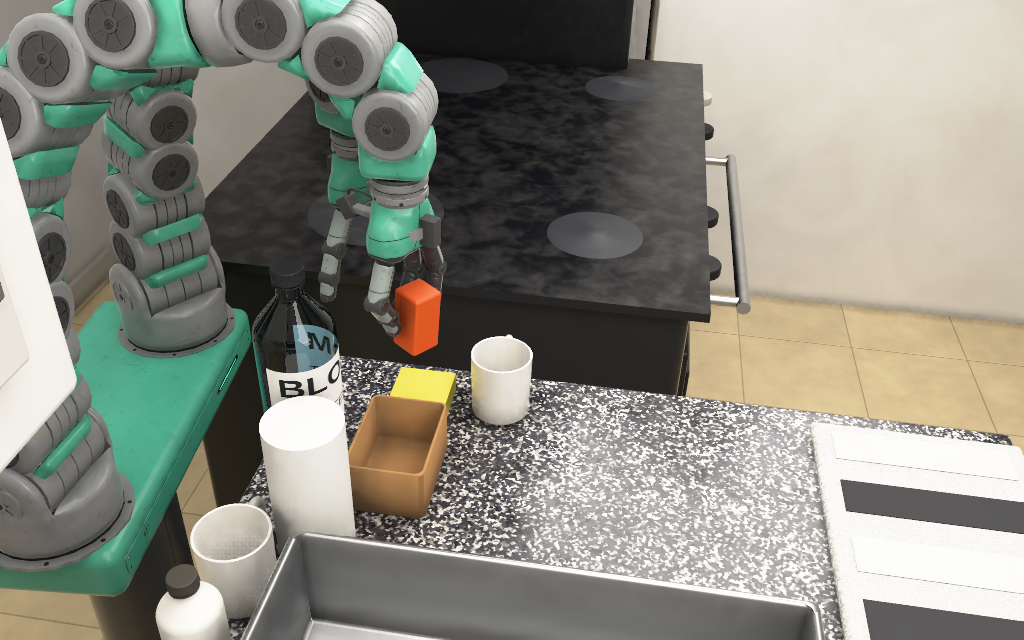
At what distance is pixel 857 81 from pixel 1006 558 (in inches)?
81.06

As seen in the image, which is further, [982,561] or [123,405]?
[123,405]

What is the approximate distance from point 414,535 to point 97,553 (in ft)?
1.291

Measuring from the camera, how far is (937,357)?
3.024 meters

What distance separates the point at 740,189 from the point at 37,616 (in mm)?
2339

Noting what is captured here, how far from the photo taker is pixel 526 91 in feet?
7.725

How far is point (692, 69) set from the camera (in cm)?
252.6

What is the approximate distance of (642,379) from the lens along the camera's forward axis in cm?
165.8

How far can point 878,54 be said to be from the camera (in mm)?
2786

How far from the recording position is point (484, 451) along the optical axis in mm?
1253

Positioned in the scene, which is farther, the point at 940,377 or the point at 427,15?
the point at 940,377

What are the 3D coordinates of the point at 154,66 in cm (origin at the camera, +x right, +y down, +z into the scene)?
(-33.6, -23.8, 88.2)

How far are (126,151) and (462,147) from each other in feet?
2.896

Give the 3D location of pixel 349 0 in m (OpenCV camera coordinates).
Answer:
(-0.151, -0.296, 0.870)

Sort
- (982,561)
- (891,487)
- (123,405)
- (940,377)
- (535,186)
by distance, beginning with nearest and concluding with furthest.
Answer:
(982,561)
(891,487)
(123,405)
(535,186)
(940,377)

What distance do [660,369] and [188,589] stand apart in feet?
3.235

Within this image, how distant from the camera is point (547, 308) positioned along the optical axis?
160.7 centimetres

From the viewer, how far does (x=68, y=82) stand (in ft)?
2.880

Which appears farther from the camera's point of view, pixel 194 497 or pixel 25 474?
pixel 194 497

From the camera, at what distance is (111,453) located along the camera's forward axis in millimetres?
1198

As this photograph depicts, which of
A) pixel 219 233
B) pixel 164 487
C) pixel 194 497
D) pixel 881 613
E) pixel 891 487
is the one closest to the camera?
pixel 881 613

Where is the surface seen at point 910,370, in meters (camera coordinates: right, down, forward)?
(1.258, 0.159, 2.961)

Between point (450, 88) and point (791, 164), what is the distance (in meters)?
1.250
